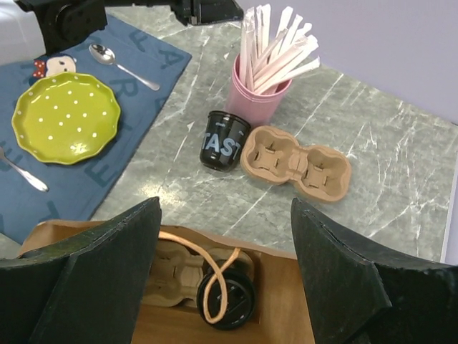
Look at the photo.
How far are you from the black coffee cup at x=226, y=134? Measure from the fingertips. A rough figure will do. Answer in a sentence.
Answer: From the fingertips, the distance to the black coffee cup at x=226, y=134 comes to 38 centimetres.
